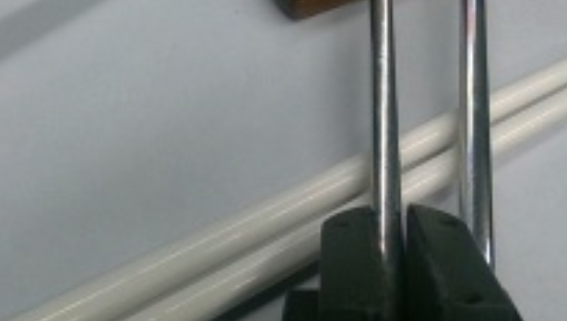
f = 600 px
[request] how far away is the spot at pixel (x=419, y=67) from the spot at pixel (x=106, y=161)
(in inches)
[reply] Approx. 2.7 in.
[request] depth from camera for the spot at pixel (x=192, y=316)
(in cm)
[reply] Approx. 10.5 cm.
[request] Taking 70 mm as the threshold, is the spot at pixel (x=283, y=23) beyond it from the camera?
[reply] Yes.
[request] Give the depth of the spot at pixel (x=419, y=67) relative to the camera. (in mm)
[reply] Approx. 135 mm.
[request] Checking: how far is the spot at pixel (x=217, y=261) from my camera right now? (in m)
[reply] Approx. 0.111 m.
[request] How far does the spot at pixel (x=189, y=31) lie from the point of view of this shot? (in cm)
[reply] Approx. 13.8 cm.
